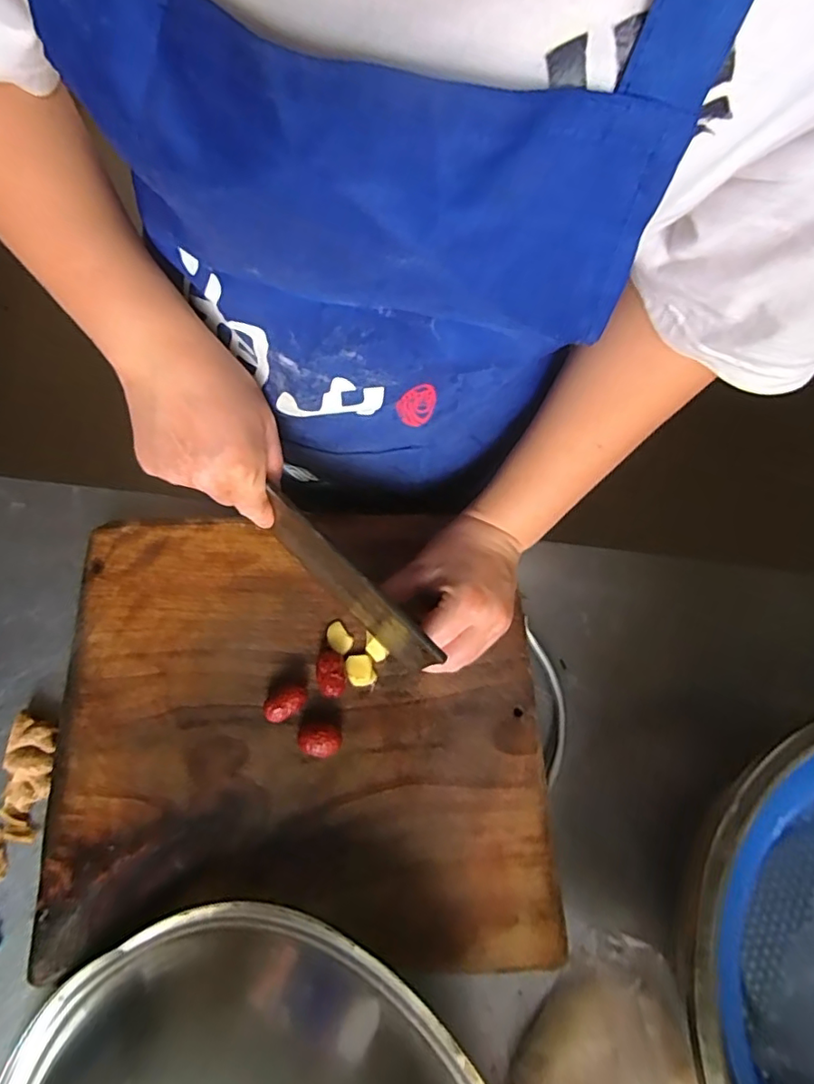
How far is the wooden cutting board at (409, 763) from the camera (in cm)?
43.3
